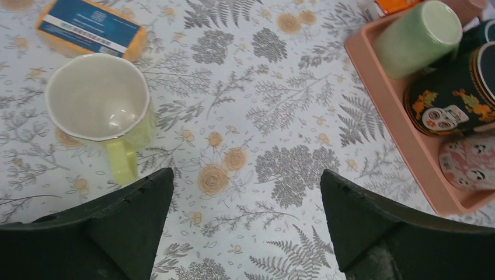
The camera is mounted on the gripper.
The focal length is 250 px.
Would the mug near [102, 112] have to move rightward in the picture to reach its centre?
yes
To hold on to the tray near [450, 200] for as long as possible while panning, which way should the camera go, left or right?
right
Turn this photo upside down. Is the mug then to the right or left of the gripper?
right
